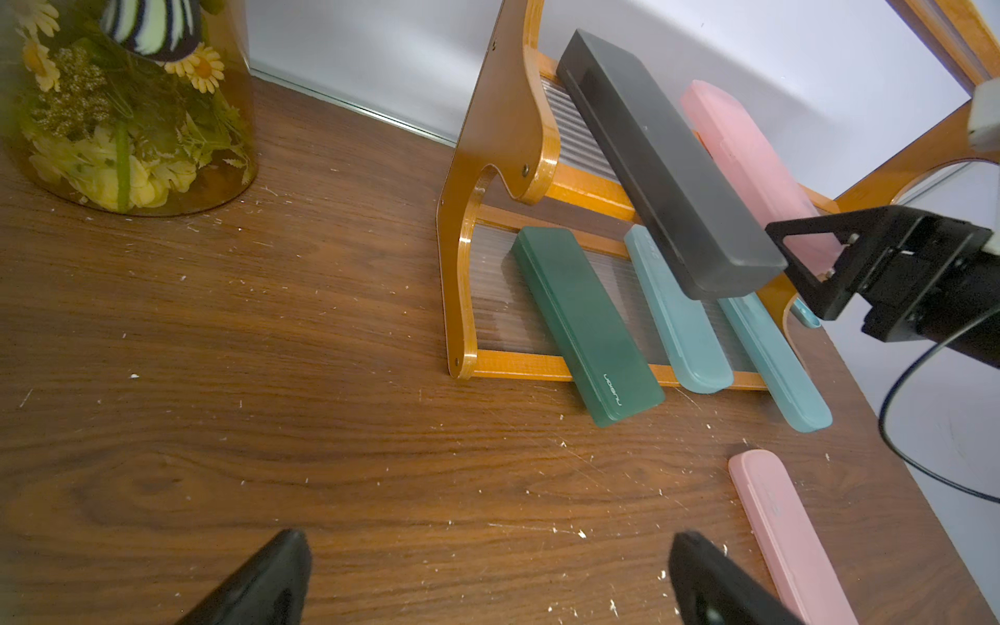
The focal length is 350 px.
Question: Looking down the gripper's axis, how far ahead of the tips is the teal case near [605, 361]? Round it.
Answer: 20 cm from the fingertips.

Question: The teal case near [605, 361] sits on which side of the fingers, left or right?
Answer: That's right.

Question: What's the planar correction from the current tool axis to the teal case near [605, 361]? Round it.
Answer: The gripper should go 9 cm to the right and 7 cm down.

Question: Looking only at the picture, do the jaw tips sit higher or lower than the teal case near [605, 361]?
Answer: The jaw tips are lower in the picture.

